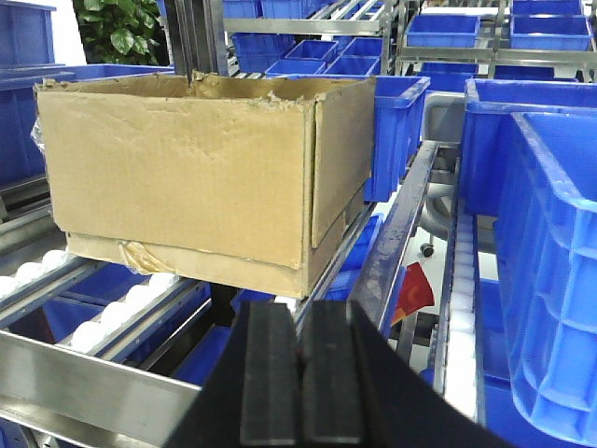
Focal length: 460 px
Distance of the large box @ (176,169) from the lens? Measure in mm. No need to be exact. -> 448 millimeters
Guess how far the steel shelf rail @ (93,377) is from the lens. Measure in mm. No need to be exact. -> 369 millimeters
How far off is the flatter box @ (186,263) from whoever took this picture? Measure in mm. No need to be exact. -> 486 millimeters
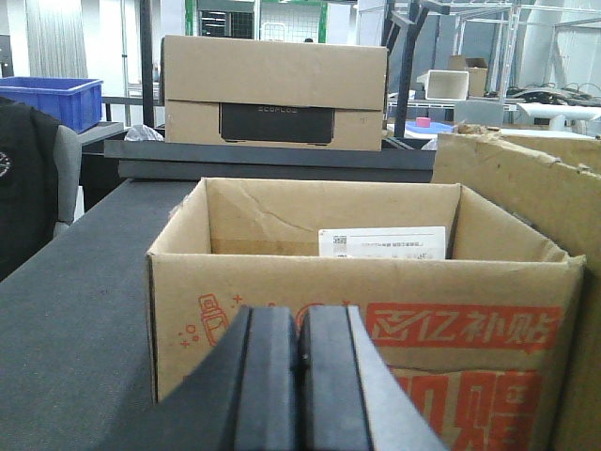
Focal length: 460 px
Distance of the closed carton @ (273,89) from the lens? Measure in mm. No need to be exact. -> 983 millimeters
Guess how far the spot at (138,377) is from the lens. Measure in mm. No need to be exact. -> 382 millimeters
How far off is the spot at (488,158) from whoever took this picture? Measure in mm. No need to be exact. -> 347 millimeters
